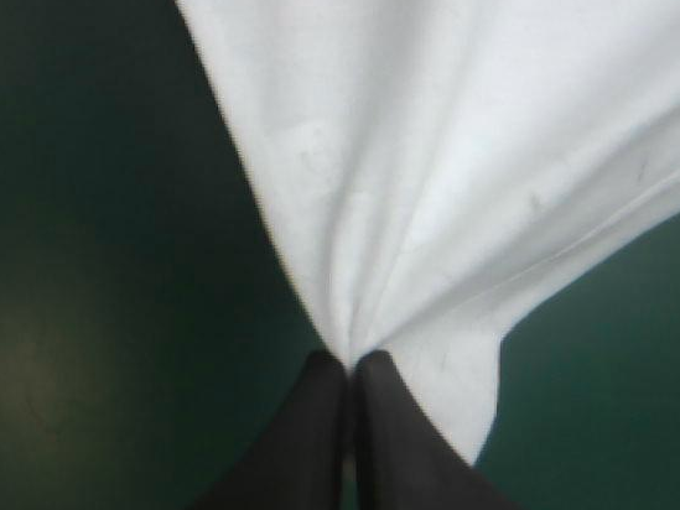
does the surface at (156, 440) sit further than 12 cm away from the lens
Yes.

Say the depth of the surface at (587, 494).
It's roughly 30.2 cm from the lens.

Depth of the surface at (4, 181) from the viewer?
Roughly 27.2 cm from the viewpoint.

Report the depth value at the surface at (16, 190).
Depth: 27.3 cm.

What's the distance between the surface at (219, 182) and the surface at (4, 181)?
roughly 9.3 cm

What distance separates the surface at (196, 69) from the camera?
That's 27.7 cm.

